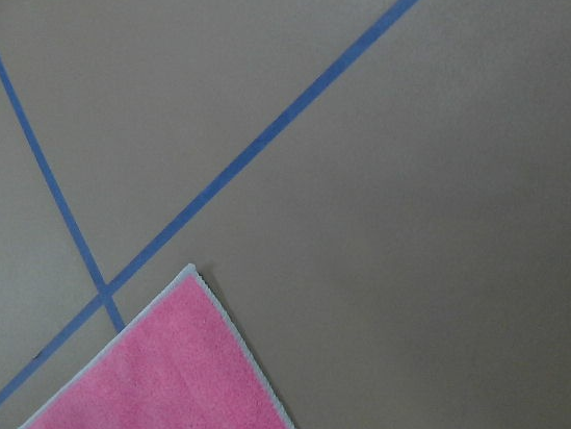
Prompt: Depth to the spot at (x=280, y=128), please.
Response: Approximately 12.5 in.

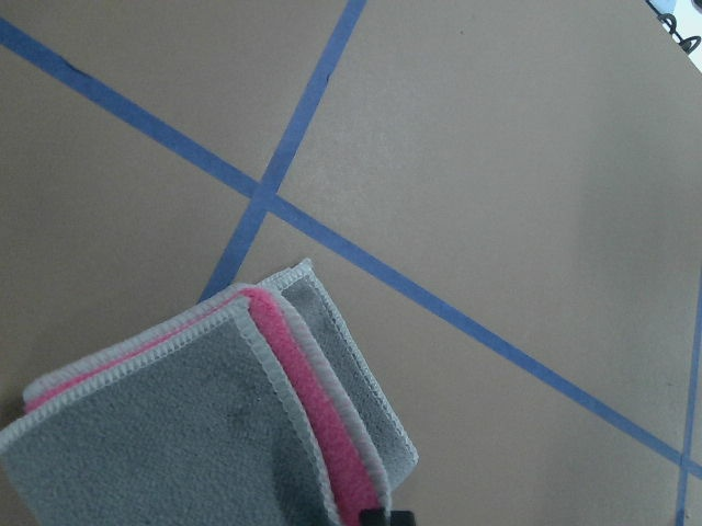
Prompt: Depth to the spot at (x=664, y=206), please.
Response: Approximately 17.5 in.

